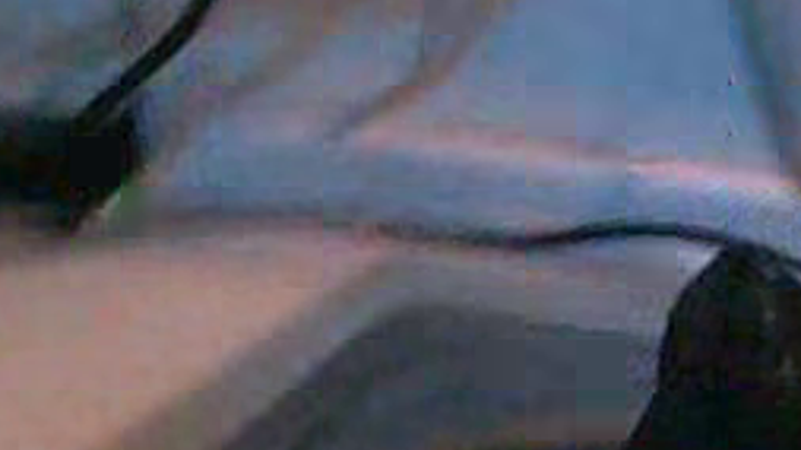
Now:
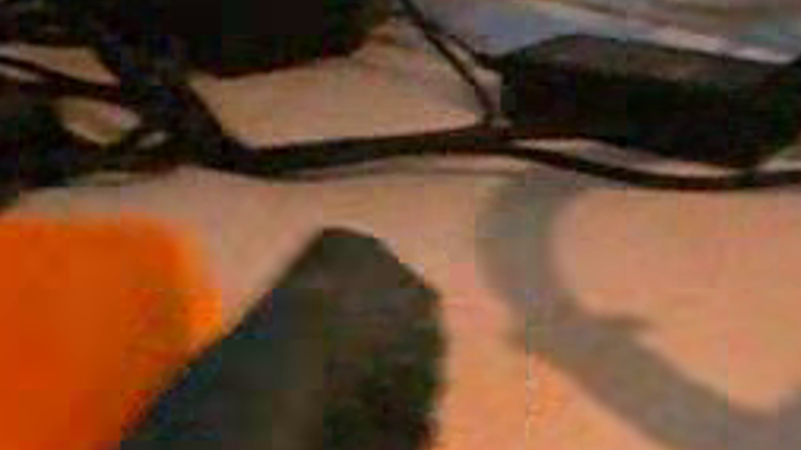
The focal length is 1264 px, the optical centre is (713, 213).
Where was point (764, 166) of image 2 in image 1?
[91, 216]
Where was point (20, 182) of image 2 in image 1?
out of view
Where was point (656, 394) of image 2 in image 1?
out of view
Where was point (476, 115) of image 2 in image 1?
out of view
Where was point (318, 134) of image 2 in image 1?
out of view
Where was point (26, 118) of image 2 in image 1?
out of view
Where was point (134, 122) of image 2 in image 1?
out of view
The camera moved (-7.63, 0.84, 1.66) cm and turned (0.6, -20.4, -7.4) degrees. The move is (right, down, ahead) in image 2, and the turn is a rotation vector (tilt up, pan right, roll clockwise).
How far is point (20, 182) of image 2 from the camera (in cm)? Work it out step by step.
In image 1: out of view, so can't triangulate
Depth by eye ≈ 46.6 cm
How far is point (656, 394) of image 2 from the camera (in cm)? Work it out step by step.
In image 1: out of view, so can't triangulate
Depth by eye ≈ 35.5 cm
